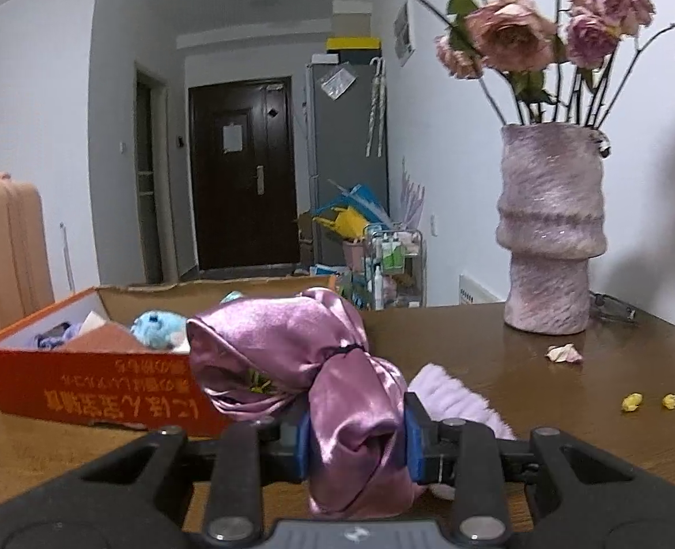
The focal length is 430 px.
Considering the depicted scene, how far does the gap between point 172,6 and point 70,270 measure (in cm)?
258.9

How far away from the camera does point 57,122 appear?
90.81 inches

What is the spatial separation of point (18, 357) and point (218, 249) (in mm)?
4663

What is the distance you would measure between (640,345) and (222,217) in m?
4.691

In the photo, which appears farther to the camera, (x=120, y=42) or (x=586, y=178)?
(x=120, y=42)

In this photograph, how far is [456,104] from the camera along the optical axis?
140.6cm

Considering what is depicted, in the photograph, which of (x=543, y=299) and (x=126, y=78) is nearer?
(x=543, y=299)

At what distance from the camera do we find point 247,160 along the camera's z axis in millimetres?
4624

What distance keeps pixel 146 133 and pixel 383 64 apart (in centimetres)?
230.4

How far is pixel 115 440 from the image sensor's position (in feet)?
0.938

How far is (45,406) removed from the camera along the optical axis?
301 mm

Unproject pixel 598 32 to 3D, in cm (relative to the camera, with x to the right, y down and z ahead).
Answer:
(23.3, -22.8, 29.3)

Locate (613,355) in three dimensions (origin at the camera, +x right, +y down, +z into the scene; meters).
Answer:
(0.288, 0.082, 0.378)

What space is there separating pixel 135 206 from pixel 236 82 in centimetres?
204.3

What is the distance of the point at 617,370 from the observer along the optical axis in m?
0.347

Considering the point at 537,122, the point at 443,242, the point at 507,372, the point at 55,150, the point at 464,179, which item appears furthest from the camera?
the point at 55,150

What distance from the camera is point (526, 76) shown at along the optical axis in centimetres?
37.7

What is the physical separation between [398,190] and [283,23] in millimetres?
2831

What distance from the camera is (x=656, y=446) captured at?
0.225m

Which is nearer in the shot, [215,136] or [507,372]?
[507,372]

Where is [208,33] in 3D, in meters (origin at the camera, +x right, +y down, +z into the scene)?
(-1.440, -2.665, 4.051)

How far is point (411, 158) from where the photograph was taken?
220.3cm

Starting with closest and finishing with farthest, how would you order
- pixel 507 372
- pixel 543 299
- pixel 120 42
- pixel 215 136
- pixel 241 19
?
pixel 507 372
pixel 543 299
pixel 120 42
pixel 241 19
pixel 215 136
